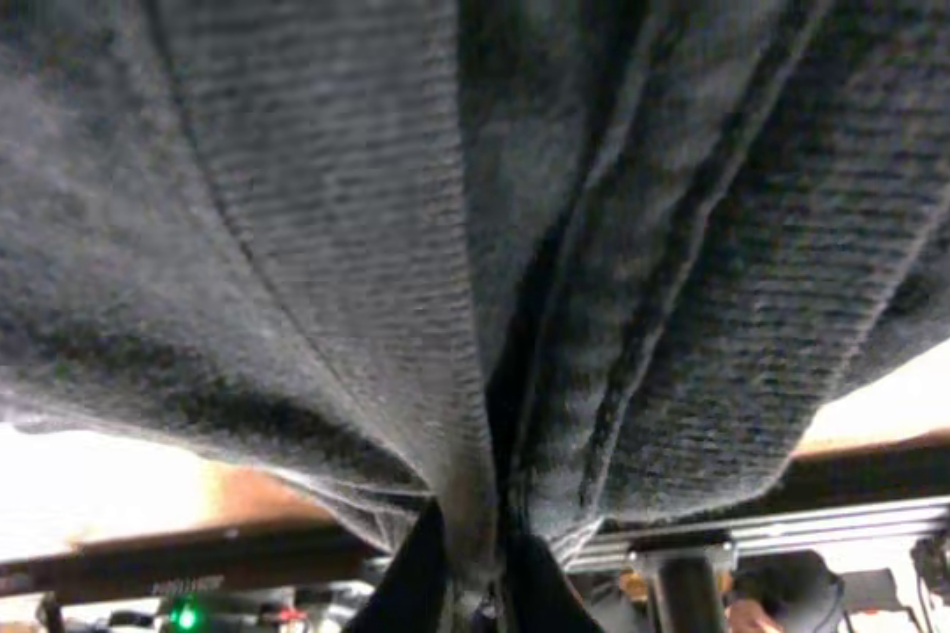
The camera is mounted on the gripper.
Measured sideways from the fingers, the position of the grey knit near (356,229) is 0.5 inches to the left.
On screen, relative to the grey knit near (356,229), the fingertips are lower.
